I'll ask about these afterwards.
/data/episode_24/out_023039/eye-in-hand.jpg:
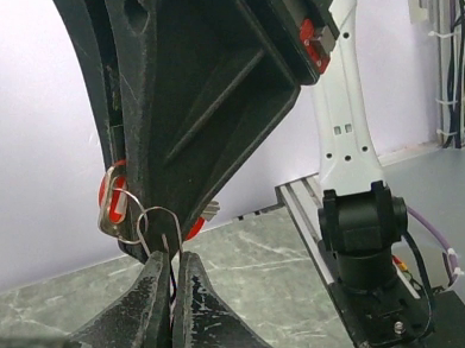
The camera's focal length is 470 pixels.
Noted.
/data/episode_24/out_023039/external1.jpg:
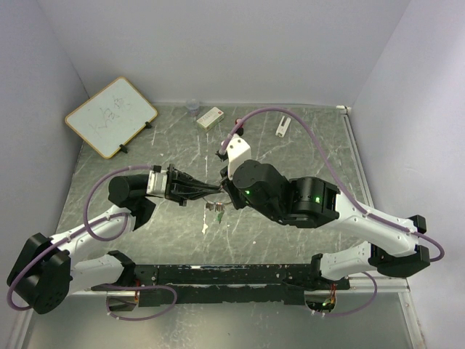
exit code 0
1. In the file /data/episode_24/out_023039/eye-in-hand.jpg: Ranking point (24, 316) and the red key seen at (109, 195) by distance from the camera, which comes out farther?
point (24, 316)
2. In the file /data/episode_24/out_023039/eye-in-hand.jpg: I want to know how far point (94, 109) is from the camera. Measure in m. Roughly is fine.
0.15
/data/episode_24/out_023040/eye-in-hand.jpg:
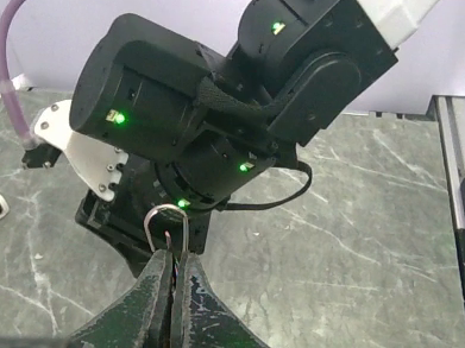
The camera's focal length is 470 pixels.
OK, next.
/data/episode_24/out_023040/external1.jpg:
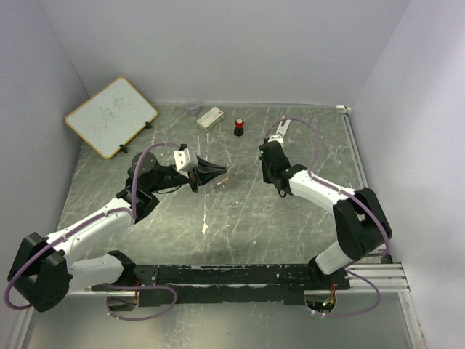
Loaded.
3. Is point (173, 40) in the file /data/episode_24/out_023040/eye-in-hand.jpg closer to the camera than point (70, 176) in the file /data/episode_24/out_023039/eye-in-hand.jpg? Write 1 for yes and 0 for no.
1
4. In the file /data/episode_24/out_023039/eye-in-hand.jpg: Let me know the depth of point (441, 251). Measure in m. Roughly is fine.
0.59
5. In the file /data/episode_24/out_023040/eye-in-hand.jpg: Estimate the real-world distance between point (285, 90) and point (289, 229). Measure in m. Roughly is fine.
0.30
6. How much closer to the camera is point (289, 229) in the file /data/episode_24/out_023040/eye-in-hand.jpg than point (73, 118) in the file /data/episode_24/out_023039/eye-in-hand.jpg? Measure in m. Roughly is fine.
0.19
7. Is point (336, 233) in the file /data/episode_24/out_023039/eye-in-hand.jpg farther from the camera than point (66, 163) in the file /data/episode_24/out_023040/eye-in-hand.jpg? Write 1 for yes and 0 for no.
0
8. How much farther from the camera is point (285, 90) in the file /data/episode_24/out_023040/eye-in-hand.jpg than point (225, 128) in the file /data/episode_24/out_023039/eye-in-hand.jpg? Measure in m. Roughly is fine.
0.09
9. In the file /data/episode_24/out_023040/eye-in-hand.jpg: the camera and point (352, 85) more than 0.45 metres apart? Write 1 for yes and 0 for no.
0
